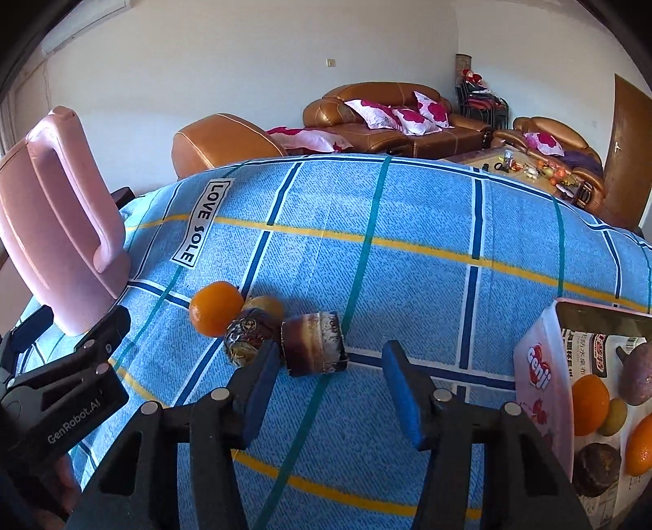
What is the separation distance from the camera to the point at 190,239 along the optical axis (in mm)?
218

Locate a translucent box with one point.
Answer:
[542, 375]

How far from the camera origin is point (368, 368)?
0.14 metres

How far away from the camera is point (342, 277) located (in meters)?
0.17

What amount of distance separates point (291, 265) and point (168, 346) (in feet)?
0.37

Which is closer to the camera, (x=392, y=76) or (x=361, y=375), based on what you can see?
(x=361, y=375)

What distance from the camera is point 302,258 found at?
182 mm

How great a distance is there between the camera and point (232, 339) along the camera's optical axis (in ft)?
0.42

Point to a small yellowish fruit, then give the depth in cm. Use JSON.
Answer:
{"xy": [267, 306], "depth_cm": 15.1}

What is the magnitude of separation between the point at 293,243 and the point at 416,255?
91 mm

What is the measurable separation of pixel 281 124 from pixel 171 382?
2392 mm

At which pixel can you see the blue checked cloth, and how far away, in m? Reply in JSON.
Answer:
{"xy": [408, 212], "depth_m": 0.172}

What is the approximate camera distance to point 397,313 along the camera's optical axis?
15.6 cm

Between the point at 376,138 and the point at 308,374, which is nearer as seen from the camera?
the point at 308,374

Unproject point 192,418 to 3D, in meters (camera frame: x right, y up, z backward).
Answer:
(-0.040, -0.041, -0.058)

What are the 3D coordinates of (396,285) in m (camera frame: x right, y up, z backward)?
(0.045, -0.004, -0.163)

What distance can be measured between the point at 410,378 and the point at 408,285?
0.298ft

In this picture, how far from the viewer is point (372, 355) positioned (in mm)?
143

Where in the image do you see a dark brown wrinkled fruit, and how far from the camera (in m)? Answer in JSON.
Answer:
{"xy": [245, 336], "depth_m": 0.128}

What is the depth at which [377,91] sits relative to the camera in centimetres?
196.7

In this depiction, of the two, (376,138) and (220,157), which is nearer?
(220,157)
